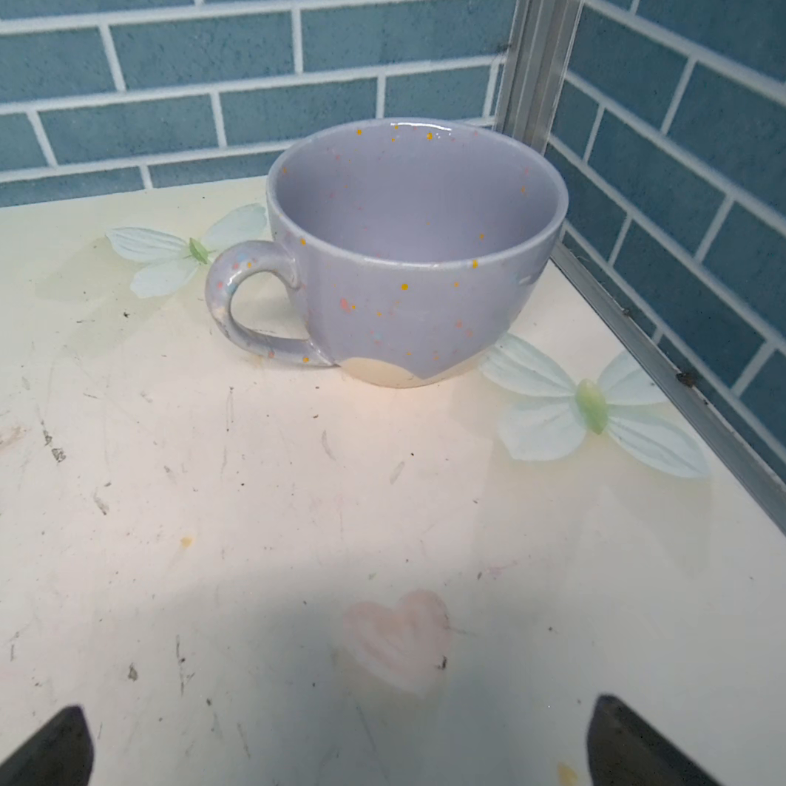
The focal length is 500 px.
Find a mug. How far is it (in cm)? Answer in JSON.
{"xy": [415, 211], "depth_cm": 25.4}
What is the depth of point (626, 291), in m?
0.350
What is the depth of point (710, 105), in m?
0.266
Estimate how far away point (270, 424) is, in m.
0.229
